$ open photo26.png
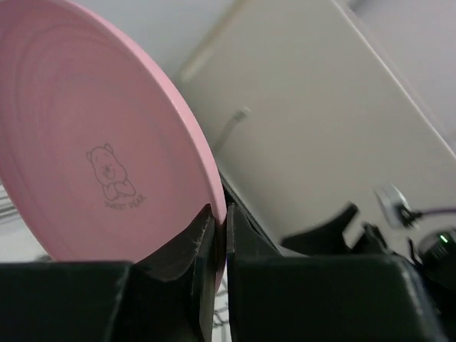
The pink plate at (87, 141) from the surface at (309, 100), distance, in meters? ~0.806 m
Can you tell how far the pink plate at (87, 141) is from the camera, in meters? ~0.164 m
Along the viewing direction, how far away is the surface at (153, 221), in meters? ~0.172 m
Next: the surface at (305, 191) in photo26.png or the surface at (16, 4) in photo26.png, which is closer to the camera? the surface at (16, 4) in photo26.png
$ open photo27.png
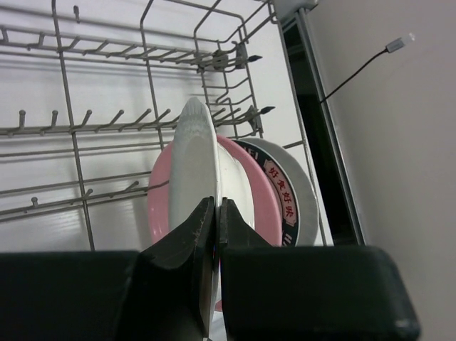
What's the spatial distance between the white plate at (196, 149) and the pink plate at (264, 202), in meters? ~0.089 m
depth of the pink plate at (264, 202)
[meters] ~0.257 m
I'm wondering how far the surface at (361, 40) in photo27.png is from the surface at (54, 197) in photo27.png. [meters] ~0.752 m
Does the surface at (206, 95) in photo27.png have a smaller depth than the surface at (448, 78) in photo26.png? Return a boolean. true
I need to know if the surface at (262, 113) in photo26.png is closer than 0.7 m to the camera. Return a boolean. false
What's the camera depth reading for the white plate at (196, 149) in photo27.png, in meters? ~0.204 m
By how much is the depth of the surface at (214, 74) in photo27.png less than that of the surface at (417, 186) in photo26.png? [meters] 0.296 m
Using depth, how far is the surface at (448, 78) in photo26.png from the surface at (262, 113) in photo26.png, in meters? ~0.668 m
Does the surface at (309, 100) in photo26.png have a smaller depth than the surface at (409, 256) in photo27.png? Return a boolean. false
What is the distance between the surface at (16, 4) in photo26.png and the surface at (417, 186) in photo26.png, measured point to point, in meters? ~0.904 m
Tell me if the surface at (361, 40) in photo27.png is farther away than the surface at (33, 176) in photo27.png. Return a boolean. true
